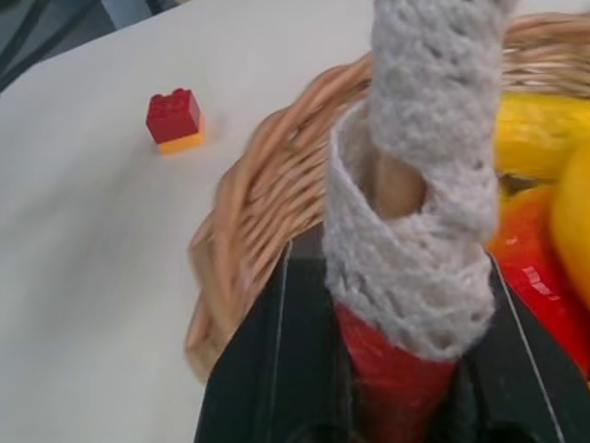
Please determine how far apart the handle at (397, 393) and point (384, 338) are. Measure in centimeters.
=> 0.8 centimeters
Please determine how far apart point (491, 100) and point (251, 366) are.
(A) 2.1 centimeters
(B) 3.7 centimeters
=> B
Please determine how far apart point (152, 287) and point (60, 249) are.
(A) 8.1 centimeters
(B) 3.8 centimeters
=> A
Please determine how far apart point (40, 341) and point (427, 408) are.
(A) 45.6 centimeters
(B) 27.6 centimeters
=> B
Distance from camera: which is greater, point (384, 338) or point (60, 249)?
(A) point (384, 338)
(B) point (60, 249)
=> B
Is the gap between the camera and point (427, 408) smaller than 8.7 centimeters?
(A) No
(B) Yes
=> B
Find how much deeper point (152, 287) is than point (491, 100) in this image.
(A) 11.6 centimeters
(B) 24.9 centimeters
=> B
